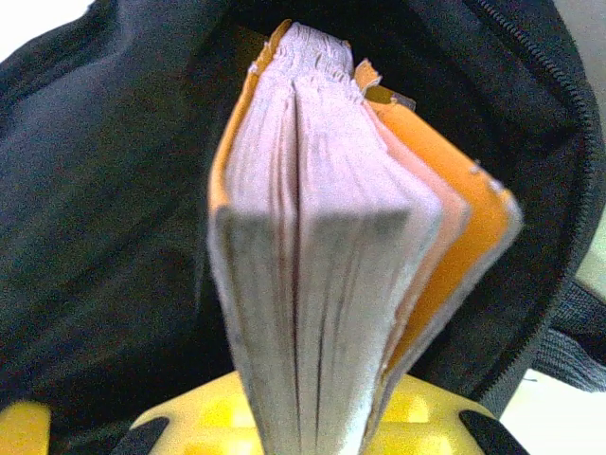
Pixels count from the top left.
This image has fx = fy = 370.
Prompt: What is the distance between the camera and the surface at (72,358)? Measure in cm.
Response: approx. 15.5 cm

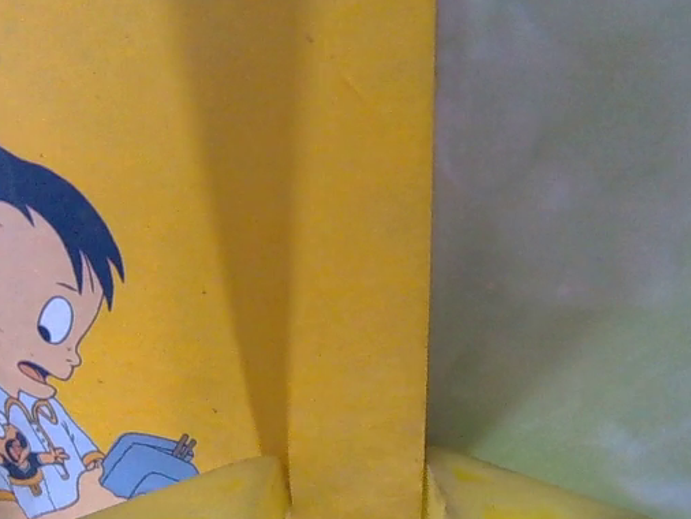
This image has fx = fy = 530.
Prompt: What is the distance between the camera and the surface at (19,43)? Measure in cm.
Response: approx. 8.4 cm

